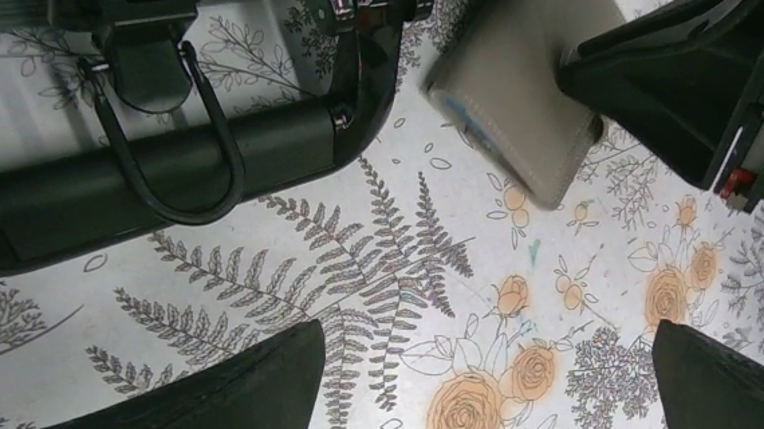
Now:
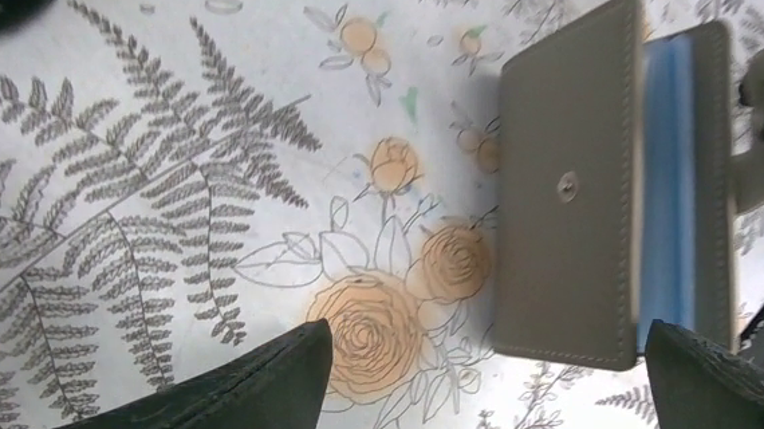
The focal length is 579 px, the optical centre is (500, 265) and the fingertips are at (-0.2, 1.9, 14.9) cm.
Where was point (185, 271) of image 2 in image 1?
[371, 353]
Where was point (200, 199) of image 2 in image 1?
[392, 302]
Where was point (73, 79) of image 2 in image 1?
[341, 206]
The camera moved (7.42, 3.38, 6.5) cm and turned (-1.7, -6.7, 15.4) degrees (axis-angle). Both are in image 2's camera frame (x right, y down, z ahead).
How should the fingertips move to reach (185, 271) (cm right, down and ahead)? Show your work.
Same point in image 1: (371, 353)
Lens distortion: small
Corrected for the turn = (371, 353) rotated by (1.7, 6.7, -15.4) degrees = (465, 356)
Parallax in x = 465 - 185 = 280 px
Pixels from centre = 465 - 500 = -35 px
Depth = (focal length × move right - pixels from centre × move ahead) / parallax = (579 × 7.42 - (-35) × 6.5) / 280 = (4296.18 - (-227.5)) / 280 = 4523.68 / 280 = 16.2 cm
Right of the camera = (x - centre x) × depth / focal length = (185 - 500) × 16.2 / 579 = -8.8 cm
Down from the camera = (y - centre y) × depth / focal length = (271 - 265) × 16.2 / 579 = 0.2 cm
Offset = (right, down, depth) - fingertips = (-8.8, 0.2, 16.2) - (-0.2, 1.9, 14.9) = (-8.6, -1.7, 1.3) cm
Would the fingertips close on that exact spot? no
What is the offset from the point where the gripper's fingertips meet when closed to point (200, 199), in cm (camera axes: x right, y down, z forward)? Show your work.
Same point in image 1: (392, 302)
Lens distortion: small
Corrected for the turn = (392, 302) rotated by (1.7, 6.7, -15.4) degrees = (471, 303)
Parallax in x = 471 - 200 = 271 px
Pixels from centre = 471 - 500 = -29 px
Depth = (focal length × move right - pixels from centre × move ahead) / parallax = (579 × 7.42 - (-29) × 6.5) / 271 = (4296.18 - (-188.5)) / 271 = 4484.68 / 271 = 16.5 cm
Right of the camera = (x - centre x) × depth / focal length = (200 - 500) × 16.5 / 579 = -8.5 cm
Down from the camera = (y - centre y) × depth / focal length = (199 - 265) × 16.5 / 579 = -1.9 cm
Offset = (right, down, depth) - fingertips = (-8.5, -1.9, 16.5) - (-0.2, 1.9, 14.9) = (-8.3, -3.8, 1.6) cm
Would the fingertips close on that exact spot? no
